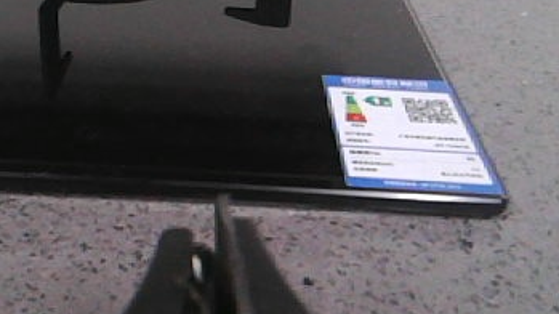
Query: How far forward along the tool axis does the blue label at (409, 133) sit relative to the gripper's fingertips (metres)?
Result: About 0.134 metres
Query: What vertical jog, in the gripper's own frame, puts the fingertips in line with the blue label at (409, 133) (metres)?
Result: Down: 0.038 metres
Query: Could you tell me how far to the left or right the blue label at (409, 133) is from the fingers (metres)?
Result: Right: 0.065 metres
